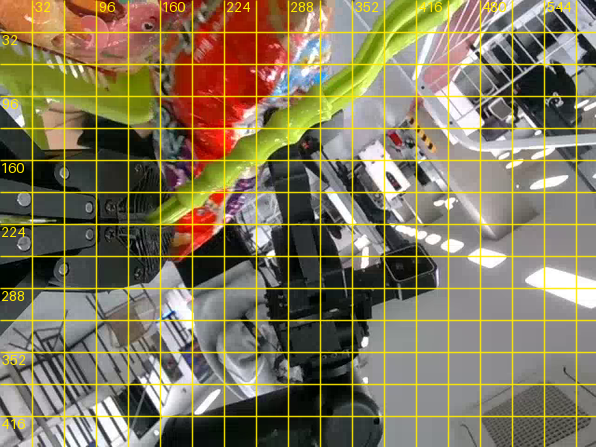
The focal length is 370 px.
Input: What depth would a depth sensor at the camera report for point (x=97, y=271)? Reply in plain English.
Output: The estimated depth of point (x=97, y=271) from the camera is 153 millimeters.
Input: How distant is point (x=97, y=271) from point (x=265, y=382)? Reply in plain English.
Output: The straight-line distance between point (x=265, y=382) and point (x=97, y=271) is 1468 millimeters.
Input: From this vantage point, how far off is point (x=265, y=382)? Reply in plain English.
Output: Point (x=265, y=382) has a depth from the camera of 1475 millimeters.
